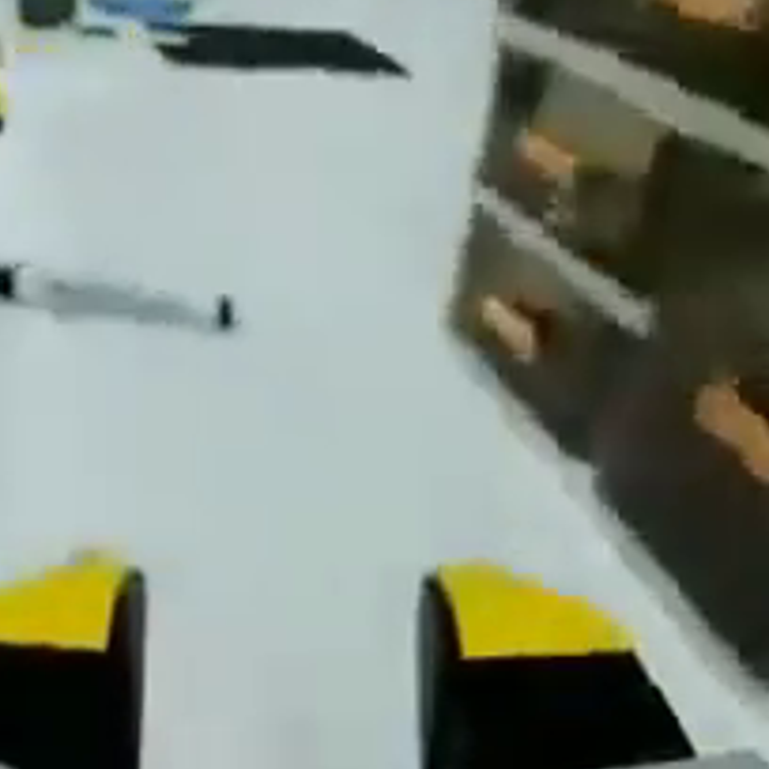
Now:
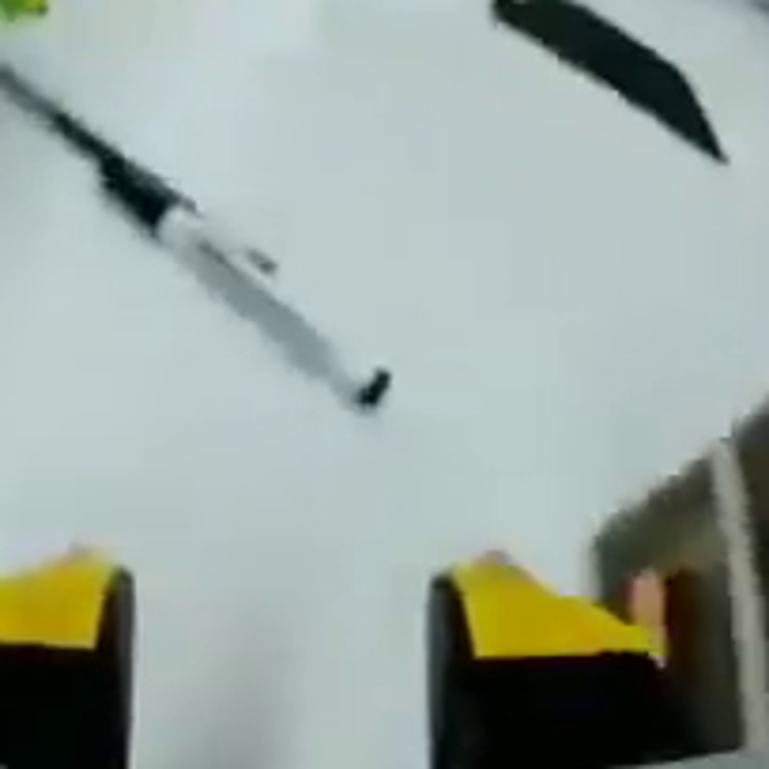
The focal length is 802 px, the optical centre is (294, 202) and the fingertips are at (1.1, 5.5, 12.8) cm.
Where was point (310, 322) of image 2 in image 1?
[154, 293]
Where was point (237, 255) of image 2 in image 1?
[77, 278]
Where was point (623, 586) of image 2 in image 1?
[482, 326]
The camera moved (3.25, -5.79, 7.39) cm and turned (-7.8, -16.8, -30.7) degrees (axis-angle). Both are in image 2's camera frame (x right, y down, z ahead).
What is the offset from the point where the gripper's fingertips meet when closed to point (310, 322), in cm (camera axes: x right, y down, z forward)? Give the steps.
Same point in image 1: (154, 293)
Lens distortion: small
Corrected for the turn = (154, 293) rotated by (7.8, 16.8, 30.7) degrees = (383, 166)
Parallax in y = 166 − 322 = -156 px
Pixels from centre = 166 − 202 = -36 px
Depth = (focal length × move down − pixels from centre × move ahead) / parallax = (802 × (-5.79) − (-36) × 7.39) / (-156) = (-4643.58 − (-266.04)) / (-156) = -4377.54 / (-156) = 28.1 cm
Right of the camera = (x − centre x) × depth / focal length = (310 − 294) × 28.1 / 802 = 0.6 cm
Down from the camera = (y − centre y) × depth / focal length = (322 − 202) × 28.1 / 802 = 4.2 cm
From the fingertips = (right, down, depth) − fingertips = (0.6, 4.2, 28.1) − (1.1, 5.5, 12.8) = (-0.5, -1.3, 15.3) cm
Between the fingers? no
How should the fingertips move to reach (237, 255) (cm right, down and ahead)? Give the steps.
Same point in image 1: (77, 278)
Lens distortion: small
Corrected for the turn = (77, 278) rotated by (7.8, 16.8, 30.7) degrees = (327, 115)
Parallax in y = 115 − 255 = -140 px
Pixels from centre = 115 − 202 = -87 px
Depth = (focal length × move down − pixels from centre × move ahead) / parallax = (802 × (-5.79) − (-87) × 7.39) / (-140) = (-4643.58 − (-642.93)) / (-140) = -4000.65 / (-140) = 28.6 cm
Right of the camera = (x − centre x) × depth / focal length = (237 − 294) × 28.6 / 802 = -2.0 cm
Down from the camera = (y − centre y) × depth / focal length = (255 − 202) × 28.6 / 802 = 1.9 cm
From the fingertips = (right, down, depth) − fingertips = (-2.0, 1.9, 28.6) − (1.1, 5.5, 12.8) = (-3.1, -3.6, 15.8) cm
Between the fingers? no
